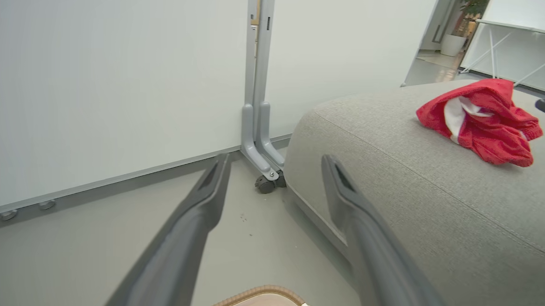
point (91, 285) distance from lens = 18.3 inches
measured distance point (266, 24) to point (320, 41) = 9.0 inches
distance camera to point (320, 41) = 31.2 inches
